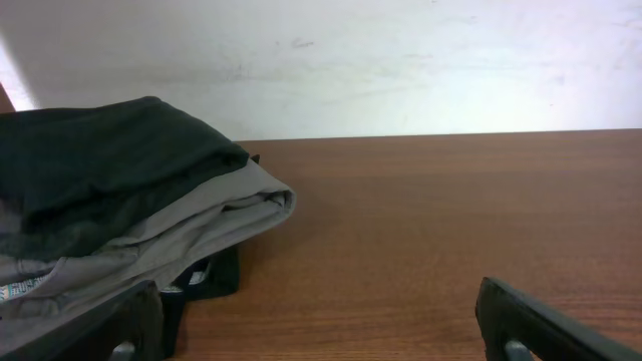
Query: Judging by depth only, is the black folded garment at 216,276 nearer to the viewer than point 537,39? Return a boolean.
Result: true
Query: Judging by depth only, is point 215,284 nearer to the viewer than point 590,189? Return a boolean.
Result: true
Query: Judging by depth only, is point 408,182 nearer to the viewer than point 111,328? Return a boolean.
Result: false
